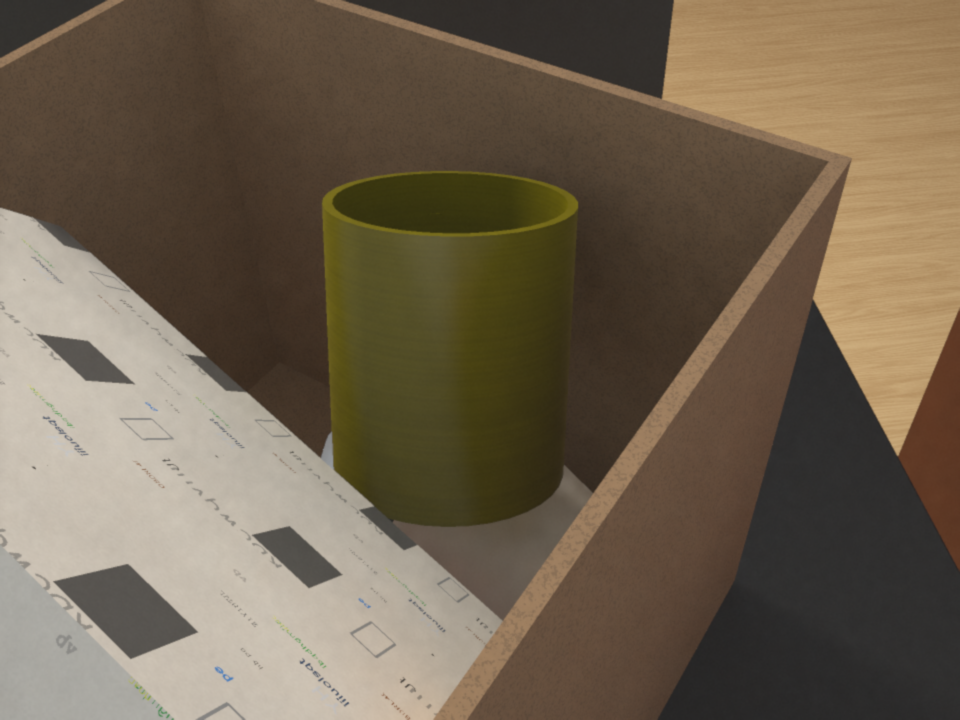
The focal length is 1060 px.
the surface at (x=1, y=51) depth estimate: 78 centimeters
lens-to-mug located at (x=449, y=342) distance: 30 centimeters
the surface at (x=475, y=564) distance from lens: 38 centimeters
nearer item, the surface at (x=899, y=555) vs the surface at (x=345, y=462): The surface at (x=345, y=462)
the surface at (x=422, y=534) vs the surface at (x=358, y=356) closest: The surface at (x=358, y=356)
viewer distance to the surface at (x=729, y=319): 26 centimeters
